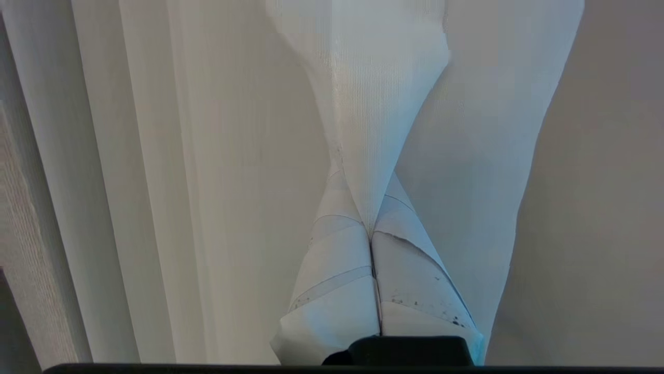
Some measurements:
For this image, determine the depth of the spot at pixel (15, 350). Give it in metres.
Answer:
0.389 metres or so.
